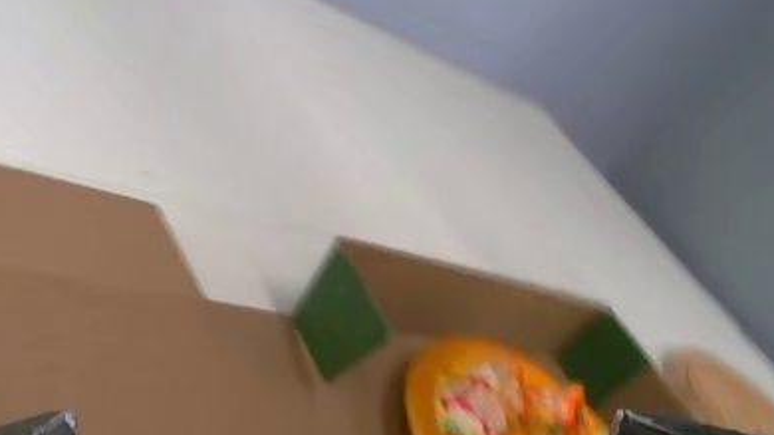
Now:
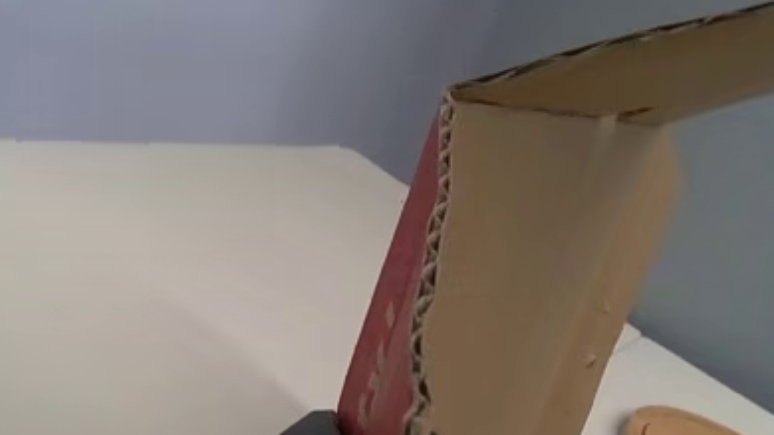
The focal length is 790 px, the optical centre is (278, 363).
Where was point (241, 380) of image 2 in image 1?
[332, 142]
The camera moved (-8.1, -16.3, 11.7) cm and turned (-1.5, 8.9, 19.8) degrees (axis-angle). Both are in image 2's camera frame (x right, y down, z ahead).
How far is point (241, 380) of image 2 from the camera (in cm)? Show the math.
In image 1: (332, 142)
Lens distortion: small
Without the rotation = (332, 142) rotated by (1.5, -8.9, -19.8) degrees = (128, 134)
Parallax in y = 134 - 380 = -246 px
Pixels from centre = 134 - 363 = -229 px
Depth = (focal length · move down - pixels from centre · move ahead) / parallax = (790 · (-16.3) - (-229) · 11.7) / (-246) = (-12877 - (-2679.3)) / (-246) = -10197.7 / (-246) = 41.5 cm
